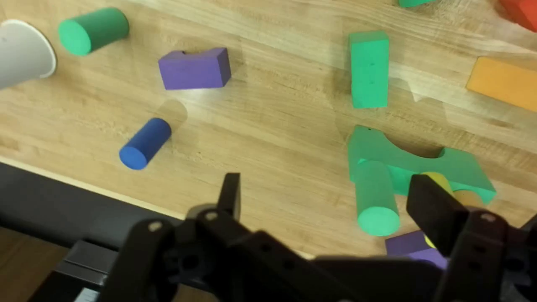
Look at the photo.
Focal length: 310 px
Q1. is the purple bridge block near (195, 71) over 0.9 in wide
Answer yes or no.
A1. Yes

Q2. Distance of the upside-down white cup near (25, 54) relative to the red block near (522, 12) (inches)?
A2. 21.3

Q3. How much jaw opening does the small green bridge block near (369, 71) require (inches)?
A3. 1.5

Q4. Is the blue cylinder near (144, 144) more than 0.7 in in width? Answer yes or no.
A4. Yes

